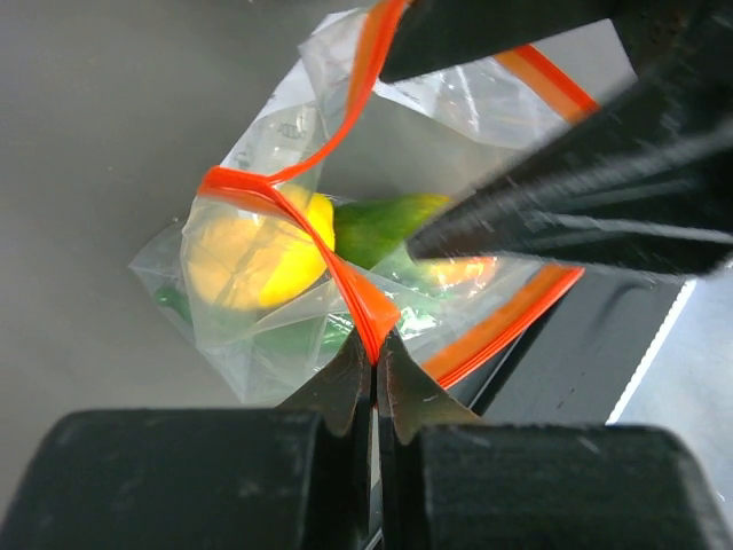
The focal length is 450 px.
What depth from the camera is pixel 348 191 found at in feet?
1.048

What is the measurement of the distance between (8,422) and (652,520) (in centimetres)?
30.2

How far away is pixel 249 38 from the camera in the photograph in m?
0.292

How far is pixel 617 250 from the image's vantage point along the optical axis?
0.119m

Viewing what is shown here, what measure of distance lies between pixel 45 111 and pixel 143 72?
5.8 centimetres

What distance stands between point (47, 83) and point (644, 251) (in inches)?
11.81

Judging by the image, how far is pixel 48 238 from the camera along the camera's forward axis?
0.244m

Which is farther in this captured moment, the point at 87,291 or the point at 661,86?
the point at 87,291

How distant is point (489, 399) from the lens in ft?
1.209

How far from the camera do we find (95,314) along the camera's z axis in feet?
0.830

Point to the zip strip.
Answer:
[364,300]

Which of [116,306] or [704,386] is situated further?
[704,386]

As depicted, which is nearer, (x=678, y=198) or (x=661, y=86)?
(x=661, y=86)

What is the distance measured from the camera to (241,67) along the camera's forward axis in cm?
28.9

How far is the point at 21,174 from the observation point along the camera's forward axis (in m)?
0.239

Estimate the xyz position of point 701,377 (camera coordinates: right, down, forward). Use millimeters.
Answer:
(357, 110, 479)

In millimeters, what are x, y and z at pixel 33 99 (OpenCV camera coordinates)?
(-186, -97, 243)

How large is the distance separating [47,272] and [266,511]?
0.274 meters
